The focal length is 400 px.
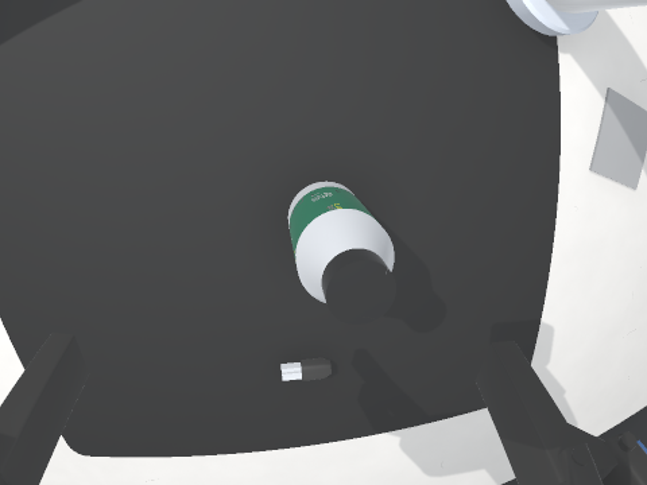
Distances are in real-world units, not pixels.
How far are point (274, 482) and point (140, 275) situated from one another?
0.836 feet

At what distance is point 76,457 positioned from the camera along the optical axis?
0.317m

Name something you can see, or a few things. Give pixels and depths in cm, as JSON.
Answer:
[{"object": "plug", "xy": [306, 369], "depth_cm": 28.9}, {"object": "tile", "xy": [622, 140], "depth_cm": 27.3}, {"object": "bottle", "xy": [341, 253], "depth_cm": 16.9}]

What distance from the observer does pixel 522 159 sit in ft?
0.876

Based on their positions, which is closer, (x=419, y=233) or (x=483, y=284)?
(x=419, y=233)

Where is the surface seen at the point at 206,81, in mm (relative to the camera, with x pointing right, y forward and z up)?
(-68, 220, 97)

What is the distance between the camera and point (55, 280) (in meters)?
0.249

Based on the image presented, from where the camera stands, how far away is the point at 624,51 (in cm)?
24.8

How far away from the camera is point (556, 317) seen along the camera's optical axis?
329 mm

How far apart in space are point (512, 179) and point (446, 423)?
0.237m

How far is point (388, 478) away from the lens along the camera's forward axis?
37.7 centimetres

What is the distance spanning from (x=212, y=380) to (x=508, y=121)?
0.294 meters

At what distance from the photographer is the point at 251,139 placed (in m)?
0.237

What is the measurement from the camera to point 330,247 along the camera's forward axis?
6.92 inches

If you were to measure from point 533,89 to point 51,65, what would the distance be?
1.073ft

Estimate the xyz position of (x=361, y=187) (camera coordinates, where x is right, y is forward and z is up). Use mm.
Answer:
(25, 258, 35)

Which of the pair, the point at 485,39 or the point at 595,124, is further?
the point at 595,124

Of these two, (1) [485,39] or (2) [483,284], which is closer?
(1) [485,39]
